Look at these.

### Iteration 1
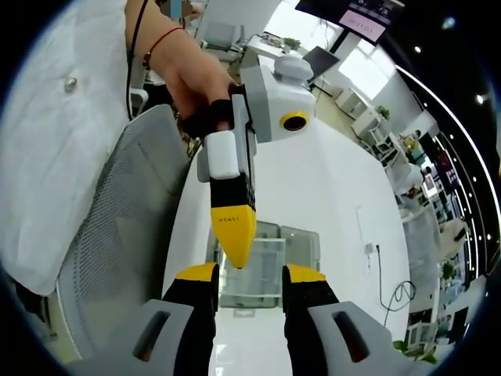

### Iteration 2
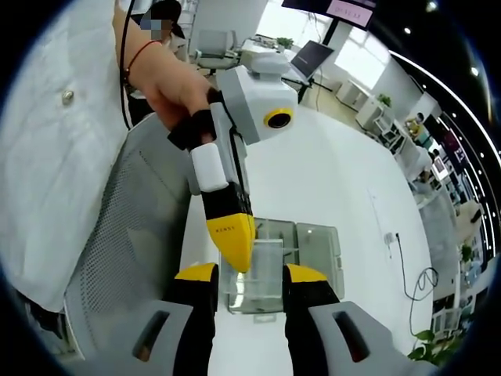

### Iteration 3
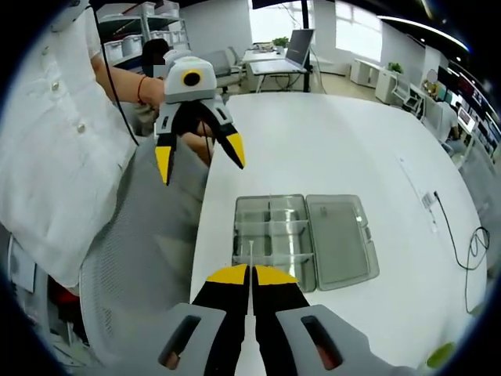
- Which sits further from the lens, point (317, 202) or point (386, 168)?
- Point (386, 168).
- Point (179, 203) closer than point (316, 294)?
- No.
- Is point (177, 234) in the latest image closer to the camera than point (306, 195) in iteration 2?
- Yes.
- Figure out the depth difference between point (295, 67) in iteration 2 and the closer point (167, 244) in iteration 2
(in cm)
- 48.7 cm.
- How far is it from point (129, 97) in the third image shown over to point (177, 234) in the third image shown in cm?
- 29.7 cm.
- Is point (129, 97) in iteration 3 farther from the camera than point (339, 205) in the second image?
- No.
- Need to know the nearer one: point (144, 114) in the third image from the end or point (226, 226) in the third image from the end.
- Point (226, 226) in the third image from the end.
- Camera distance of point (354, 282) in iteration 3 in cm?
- 18.7 cm.
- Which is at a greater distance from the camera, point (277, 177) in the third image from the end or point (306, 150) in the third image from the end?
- Point (306, 150) in the third image from the end.
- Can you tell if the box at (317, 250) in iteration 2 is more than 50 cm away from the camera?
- No.
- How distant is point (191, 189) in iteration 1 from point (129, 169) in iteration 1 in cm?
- 15.0 cm.
